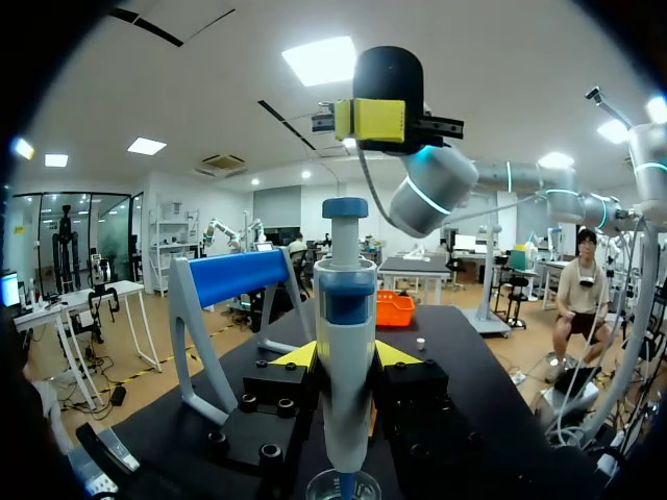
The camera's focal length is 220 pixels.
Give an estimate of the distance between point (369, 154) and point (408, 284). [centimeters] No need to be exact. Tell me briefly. The 3D distance between point (369, 154) and point (408, 284) comes to 267 centimeters.
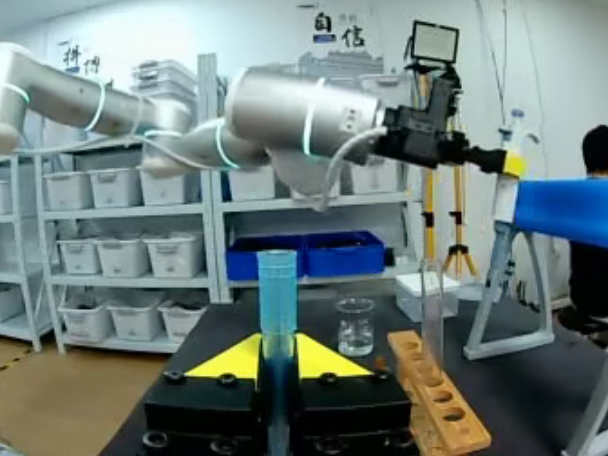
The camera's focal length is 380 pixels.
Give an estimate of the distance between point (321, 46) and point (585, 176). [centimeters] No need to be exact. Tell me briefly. The 3D distance between point (321, 46) and point (585, 176) comes to 243 centimeters.
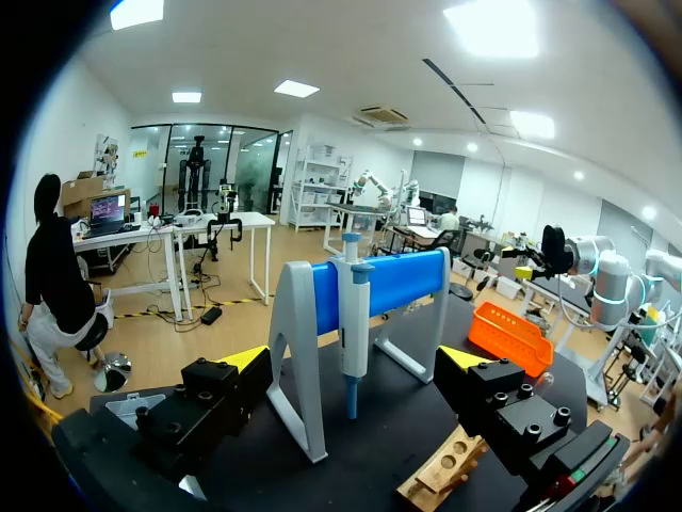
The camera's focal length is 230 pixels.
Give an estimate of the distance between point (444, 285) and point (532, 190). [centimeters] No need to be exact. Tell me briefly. The 3D distance between point (444, 285) and point (532, 190) comes to 518 centimeters.
